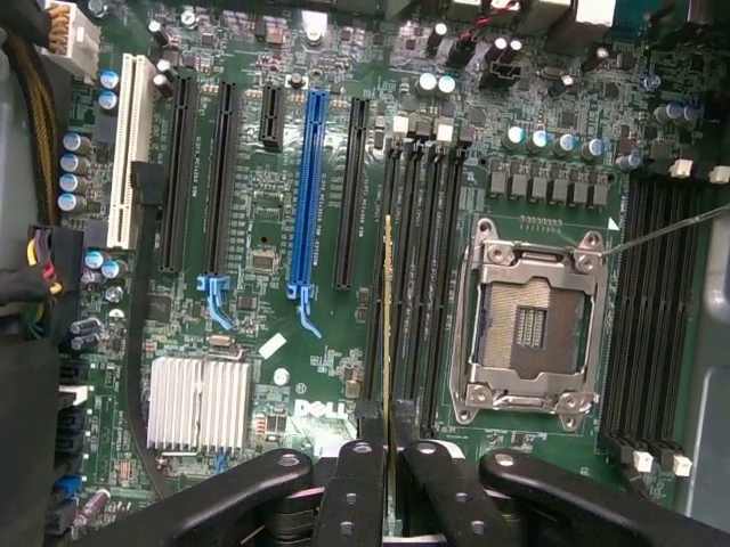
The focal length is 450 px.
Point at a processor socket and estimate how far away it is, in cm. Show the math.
Location: (530, 301)
Endpoints: (521, 411), (535, 244)
Size in the image = sqrt((535 - 521)^2 + (411 - 244)^2) = 168 px
Actual size: about 8.3 cm
Depth = focal length * actual size / size in the image = 450 * 8.3 / 168 = 22.2 cm
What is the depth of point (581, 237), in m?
0.226
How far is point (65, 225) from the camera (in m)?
0.209
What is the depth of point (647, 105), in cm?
22.6
